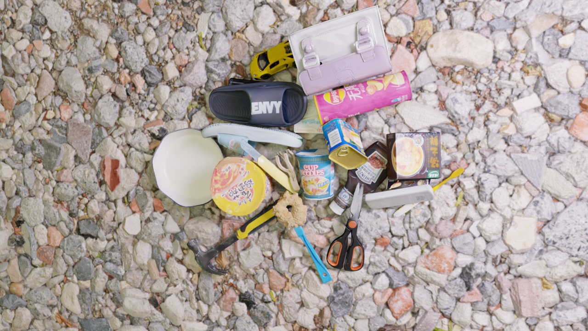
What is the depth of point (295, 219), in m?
1.01
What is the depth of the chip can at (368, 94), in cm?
94.8
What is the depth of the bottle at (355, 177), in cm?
99.2
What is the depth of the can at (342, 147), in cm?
95.0
